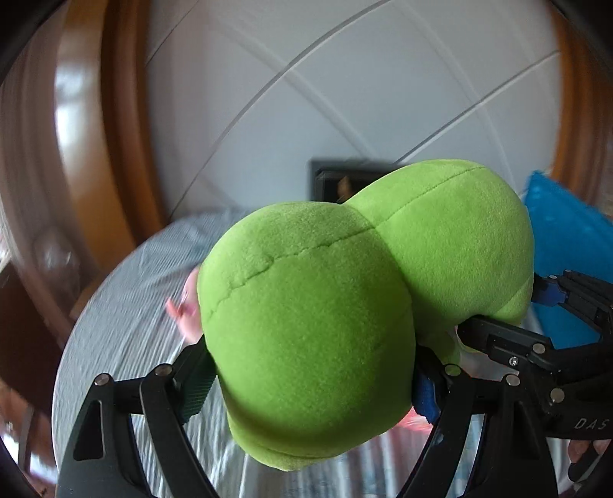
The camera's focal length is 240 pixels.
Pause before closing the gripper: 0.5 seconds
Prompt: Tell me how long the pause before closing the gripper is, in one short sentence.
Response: The pause before closing the gripper is 0.5 seconds.

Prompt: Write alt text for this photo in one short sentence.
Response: A black gripper holds a rounded green plush toy above a bed with grey striped bedding.

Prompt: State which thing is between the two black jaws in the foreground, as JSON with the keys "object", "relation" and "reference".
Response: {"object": "green plush toy", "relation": "between", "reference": "black gripper jaws"}

Prompt: Does the surface at (110, 183) fall at a range of less than 30 cm from the camera? Yes or no?
Response: no

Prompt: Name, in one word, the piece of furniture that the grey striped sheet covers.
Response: Bed

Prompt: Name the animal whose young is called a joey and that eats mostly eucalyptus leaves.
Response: The koala

Prompt: What's the distance from my viewpoint to the large green plush toy at (306, 325)? I need it in centimetres. Round it. Number only.
Response: 7

